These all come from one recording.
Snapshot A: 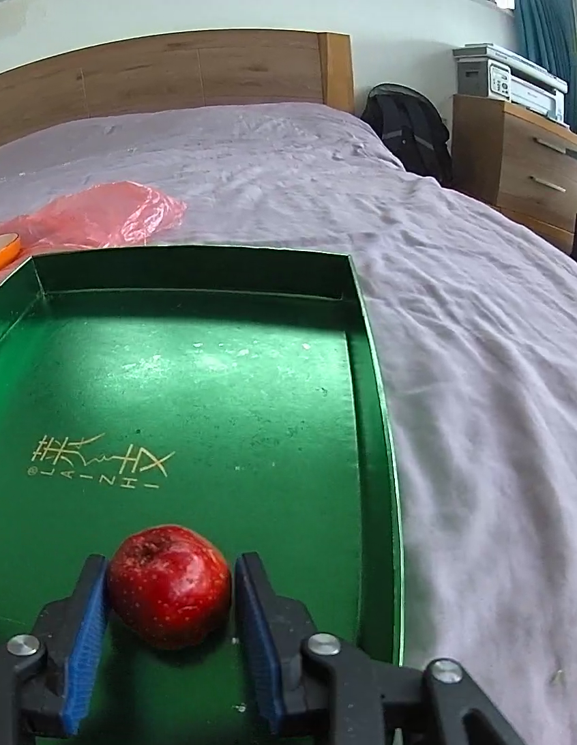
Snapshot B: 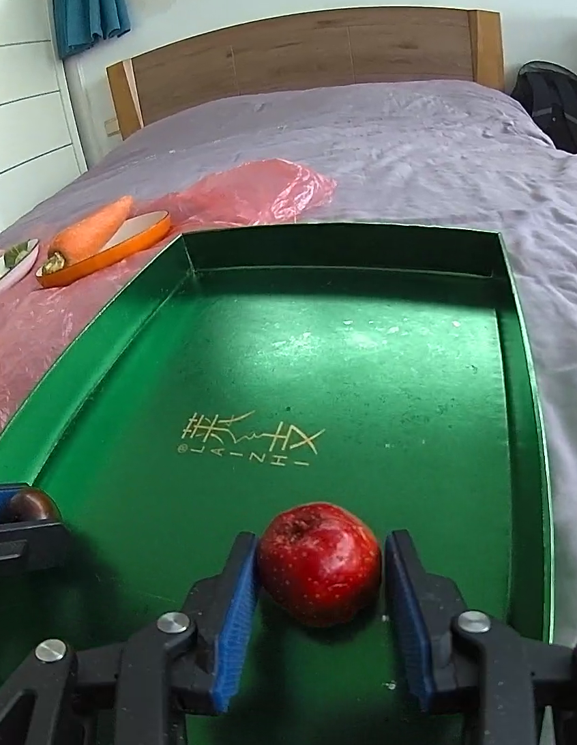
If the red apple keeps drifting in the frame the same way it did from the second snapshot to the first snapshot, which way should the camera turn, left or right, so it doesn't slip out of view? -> left
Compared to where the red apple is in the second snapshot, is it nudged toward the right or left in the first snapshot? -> left
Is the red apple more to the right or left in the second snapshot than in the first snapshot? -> right
